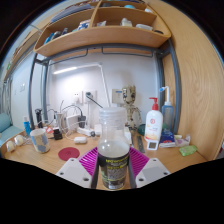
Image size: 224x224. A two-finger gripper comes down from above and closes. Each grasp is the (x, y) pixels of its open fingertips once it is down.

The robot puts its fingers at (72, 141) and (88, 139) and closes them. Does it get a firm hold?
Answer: Yes

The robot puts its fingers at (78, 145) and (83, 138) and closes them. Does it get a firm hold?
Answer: Yes

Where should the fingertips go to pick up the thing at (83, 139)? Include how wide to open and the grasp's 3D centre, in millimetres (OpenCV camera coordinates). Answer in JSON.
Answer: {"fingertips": [[72, 141], [88, 140]], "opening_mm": 77, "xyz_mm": [-150, 139, 374]}

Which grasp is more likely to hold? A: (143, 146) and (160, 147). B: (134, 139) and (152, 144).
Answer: A

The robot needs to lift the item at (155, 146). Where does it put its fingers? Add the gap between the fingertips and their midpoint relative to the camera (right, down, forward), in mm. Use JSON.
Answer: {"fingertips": [[143, 143], [160, 150]], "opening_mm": 84, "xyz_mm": [154, 140, 299]}

